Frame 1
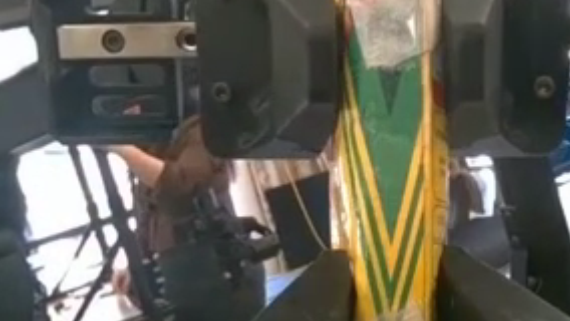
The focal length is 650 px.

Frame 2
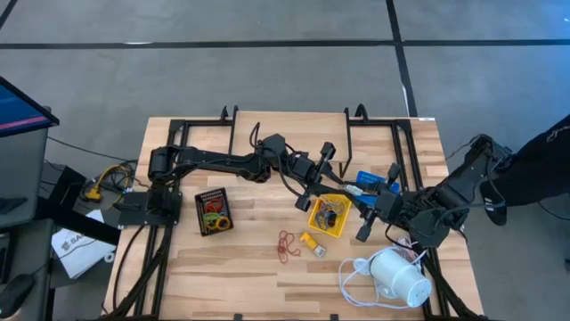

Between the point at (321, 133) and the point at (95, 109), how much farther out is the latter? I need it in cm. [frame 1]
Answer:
The camera's distance to the point at (95, 109) is greater than its distance to the point at (321, 133) by 8 centimetres.
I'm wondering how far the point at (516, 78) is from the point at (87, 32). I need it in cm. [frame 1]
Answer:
The straight-line distance between the point at (87, 32) and the point at (516, 78) is 11 centimetres.
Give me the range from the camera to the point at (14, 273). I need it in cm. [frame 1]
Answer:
From the lens, the point at (14, 273) is about 42 centimetres away.
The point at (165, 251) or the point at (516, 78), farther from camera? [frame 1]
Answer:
Between the point at (165, 251) and the point at (516, 78), the more distant from the lens is the point at (165, 251).
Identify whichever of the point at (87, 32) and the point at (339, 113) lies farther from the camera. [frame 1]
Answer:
Ranking the point at (87, 32) and the point at (339, 113) by depth, the farther comes out as the point at (87, 32).
